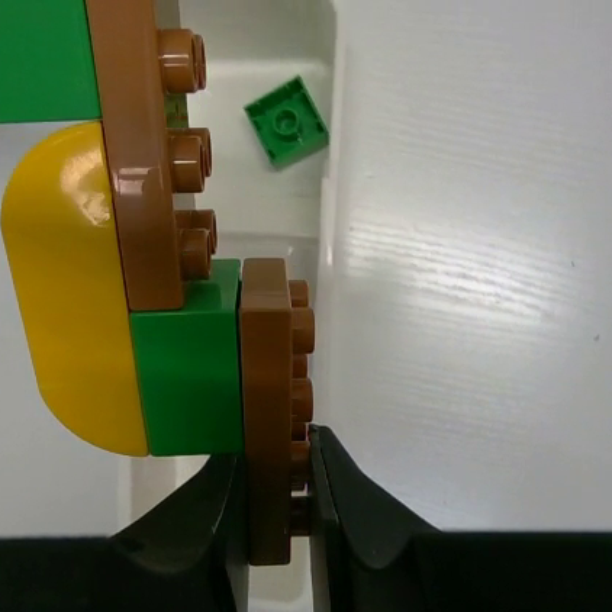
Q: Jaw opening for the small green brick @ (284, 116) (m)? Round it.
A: 0.03
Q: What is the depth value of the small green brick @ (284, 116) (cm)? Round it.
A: 28
